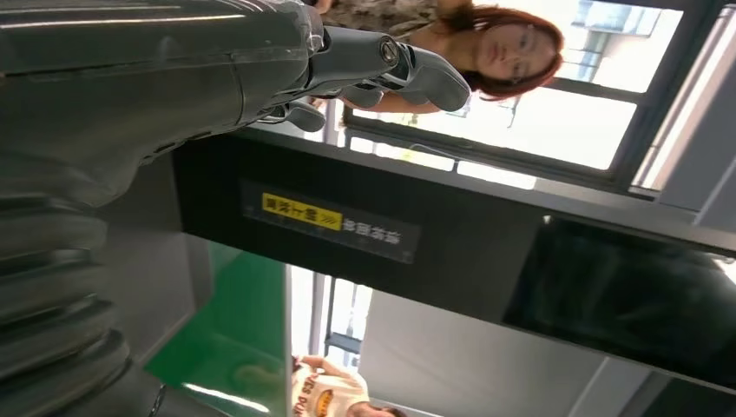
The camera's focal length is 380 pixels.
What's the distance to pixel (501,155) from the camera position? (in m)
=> Somewhere near 3.143 m.
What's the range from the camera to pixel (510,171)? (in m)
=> The camera is 3.147 m from pixel (510,171).
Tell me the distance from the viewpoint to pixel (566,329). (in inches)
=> The camera is 16.2 in from pixel (566,329).
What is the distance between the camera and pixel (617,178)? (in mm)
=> Looks like 2857 mm.
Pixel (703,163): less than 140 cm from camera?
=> No
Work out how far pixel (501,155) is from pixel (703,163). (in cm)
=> ~133.3 cm
